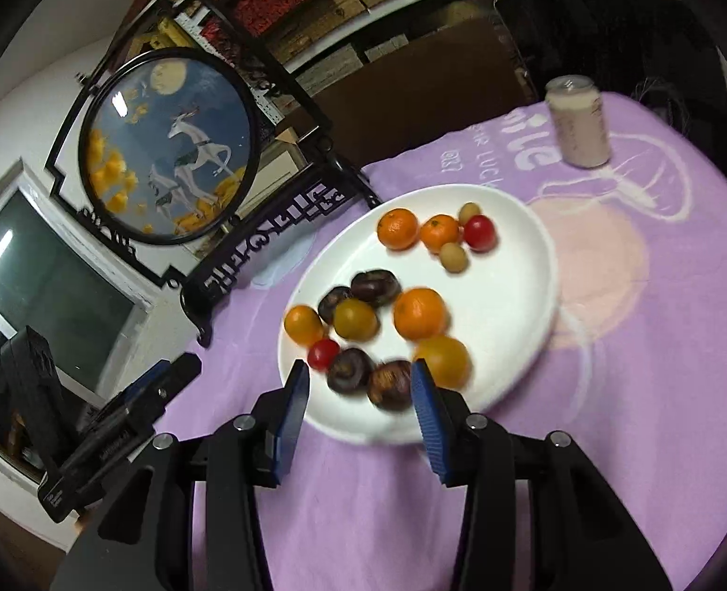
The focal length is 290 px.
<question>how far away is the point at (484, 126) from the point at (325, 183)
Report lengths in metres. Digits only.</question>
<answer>0.265</answer>
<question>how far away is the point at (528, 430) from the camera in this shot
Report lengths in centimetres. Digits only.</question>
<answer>14.4</answer>
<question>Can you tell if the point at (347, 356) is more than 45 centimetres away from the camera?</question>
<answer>no</answer>
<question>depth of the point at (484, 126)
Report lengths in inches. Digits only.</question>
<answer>14.4</answer>
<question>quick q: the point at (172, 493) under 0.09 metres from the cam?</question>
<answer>yes</answer>
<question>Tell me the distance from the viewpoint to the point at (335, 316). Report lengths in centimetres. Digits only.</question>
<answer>25.1</answer>
